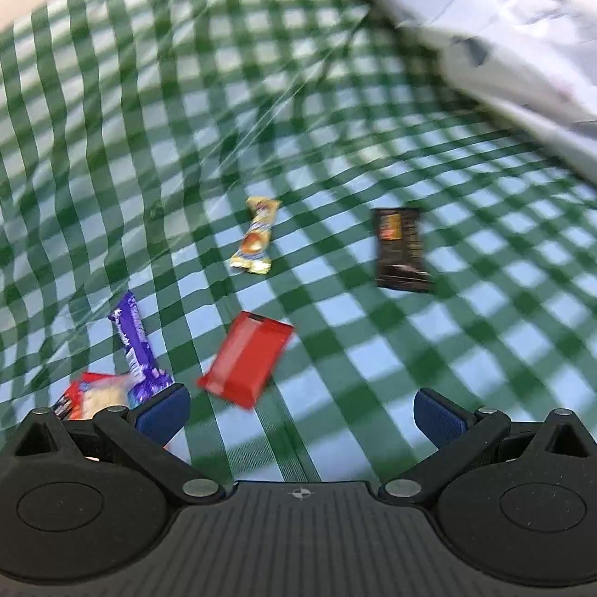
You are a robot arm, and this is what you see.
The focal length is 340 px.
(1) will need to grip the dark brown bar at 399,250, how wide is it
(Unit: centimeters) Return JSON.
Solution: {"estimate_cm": 4.5}
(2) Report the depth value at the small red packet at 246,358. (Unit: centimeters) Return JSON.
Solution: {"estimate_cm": 27.5}
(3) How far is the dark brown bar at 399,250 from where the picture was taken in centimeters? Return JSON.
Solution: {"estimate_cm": 31.7}
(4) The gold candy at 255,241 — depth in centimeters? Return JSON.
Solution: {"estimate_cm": 36.4}
